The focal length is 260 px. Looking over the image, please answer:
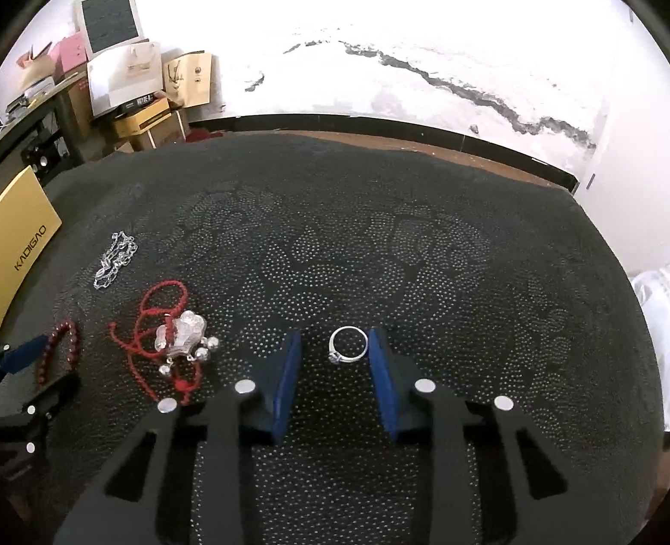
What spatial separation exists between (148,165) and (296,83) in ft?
4.009

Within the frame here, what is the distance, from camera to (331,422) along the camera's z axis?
102mm

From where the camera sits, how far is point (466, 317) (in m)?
0.132

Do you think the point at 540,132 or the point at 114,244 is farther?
the point at 540,132

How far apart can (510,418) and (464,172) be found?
24.3 cm

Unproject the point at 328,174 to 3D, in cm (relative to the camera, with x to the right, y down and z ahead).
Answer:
(-0.6, -8.7, 22.0)

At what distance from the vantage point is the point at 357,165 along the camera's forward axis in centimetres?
23.0

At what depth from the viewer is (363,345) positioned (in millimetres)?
125

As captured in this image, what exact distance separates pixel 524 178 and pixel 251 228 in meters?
1.516

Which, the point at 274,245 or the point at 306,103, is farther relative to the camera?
the point at 306,103

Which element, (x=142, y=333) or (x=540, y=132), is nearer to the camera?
(x=142, y=333)

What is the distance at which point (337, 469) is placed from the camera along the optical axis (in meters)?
0.088

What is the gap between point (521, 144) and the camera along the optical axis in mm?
1036

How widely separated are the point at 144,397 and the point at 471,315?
188mm

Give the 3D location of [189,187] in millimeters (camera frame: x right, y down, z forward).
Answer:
(-142, -83, 218)

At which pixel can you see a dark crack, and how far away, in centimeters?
[463,93], 96.4 centimeters

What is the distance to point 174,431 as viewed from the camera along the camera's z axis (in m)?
0.053

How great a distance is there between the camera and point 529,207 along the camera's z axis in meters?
0.201
